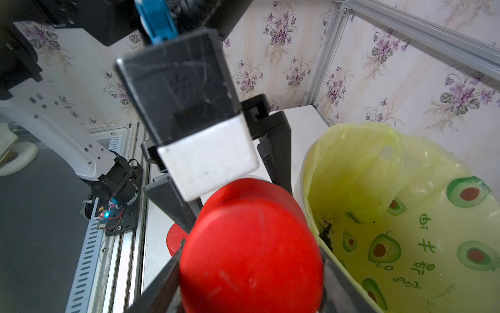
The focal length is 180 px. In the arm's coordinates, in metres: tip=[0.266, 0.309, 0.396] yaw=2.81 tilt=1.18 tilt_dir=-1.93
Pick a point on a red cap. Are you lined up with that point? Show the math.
Red cap: pixel (252, 262)
Going straight down, the gripper lands at: (252, 255)
Offset right in the image ≈ -0.002 m
Offset up in the image ≈ -0.008 m
Image right, in the arm's axes = (cos(yaw), sin(yaw)) = (cos(2.81), sin(2.81)) = (-0.946, 0.326)
Image up, in the arm's axes = (-sin(yaw), cos(yaw)) = (-0.326, -0.946)
Move = offset right × image right + offset up × image up = -0.002 × (-0.946, 0.326) + (-0.008) × (-0.326, -0.946) = (0.005, 0.007) m
New position = tip + move = (0.266, 0.309) + (0.005, 0.007) = (0.271, 0.316) m
Distance to move = √(0.005² + 0.007²) = 0.009 m
Lined up (within 0.02 m)? 0.009 < 0.02, so yes
